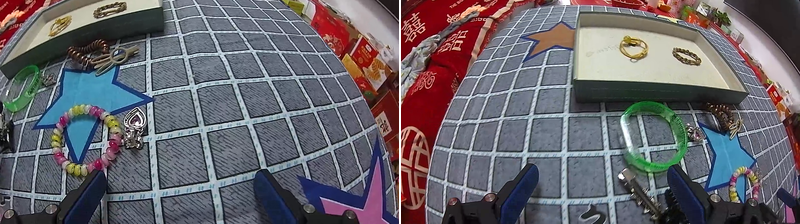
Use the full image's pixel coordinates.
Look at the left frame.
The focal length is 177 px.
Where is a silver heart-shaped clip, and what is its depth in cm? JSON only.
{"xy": [134, 130], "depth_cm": 13.2}
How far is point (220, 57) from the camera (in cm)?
17.7
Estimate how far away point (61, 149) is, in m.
0.128
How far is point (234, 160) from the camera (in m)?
0.121
